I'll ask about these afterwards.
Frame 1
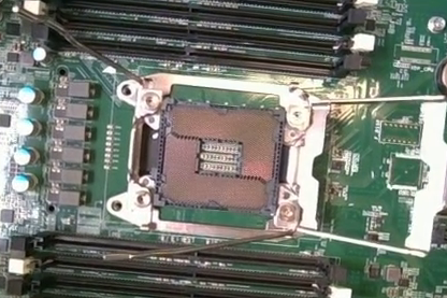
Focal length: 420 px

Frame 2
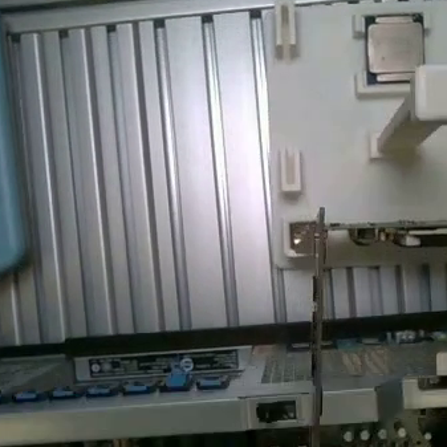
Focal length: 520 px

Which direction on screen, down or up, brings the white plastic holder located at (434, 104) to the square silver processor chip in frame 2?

up

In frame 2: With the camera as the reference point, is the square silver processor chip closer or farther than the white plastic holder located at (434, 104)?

farther

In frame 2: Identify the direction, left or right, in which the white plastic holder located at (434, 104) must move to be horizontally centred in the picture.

left

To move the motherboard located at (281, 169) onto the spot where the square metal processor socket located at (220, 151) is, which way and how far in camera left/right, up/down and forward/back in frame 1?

left by 3.0 cm, up by 0.9 cm, back by 0.2 cm

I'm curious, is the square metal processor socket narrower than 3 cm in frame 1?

no

